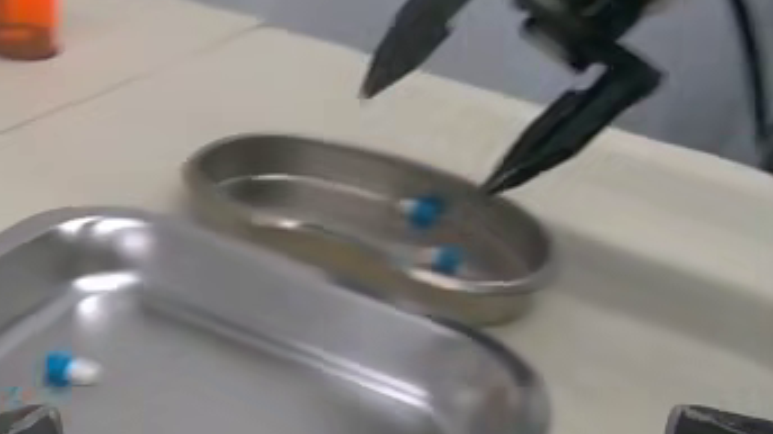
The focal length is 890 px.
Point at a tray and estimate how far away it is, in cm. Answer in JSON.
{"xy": [320, 203], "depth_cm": 44.4}
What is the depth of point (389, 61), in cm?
39.9
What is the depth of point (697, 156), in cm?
66.0
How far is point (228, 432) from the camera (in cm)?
29.5
